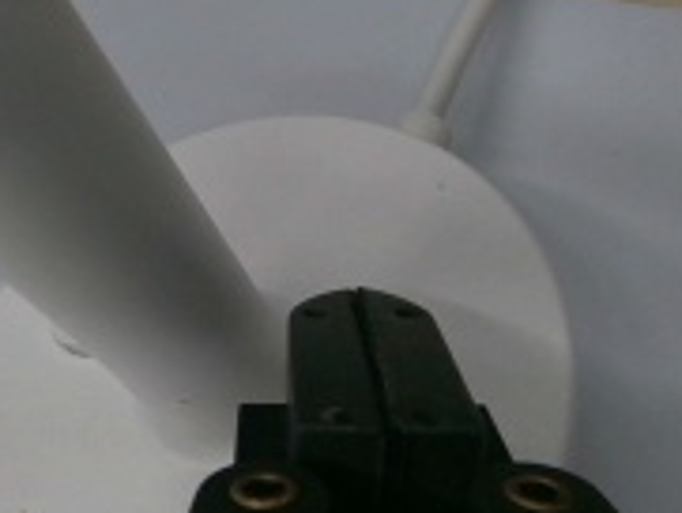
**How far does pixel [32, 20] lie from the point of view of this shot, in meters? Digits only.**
0.06

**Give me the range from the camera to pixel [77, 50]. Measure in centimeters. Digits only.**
7

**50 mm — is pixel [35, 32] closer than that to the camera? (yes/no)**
no

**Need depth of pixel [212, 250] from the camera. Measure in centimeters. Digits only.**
9

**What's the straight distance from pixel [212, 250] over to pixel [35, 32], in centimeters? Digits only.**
4

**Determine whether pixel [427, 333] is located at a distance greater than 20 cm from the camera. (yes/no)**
no

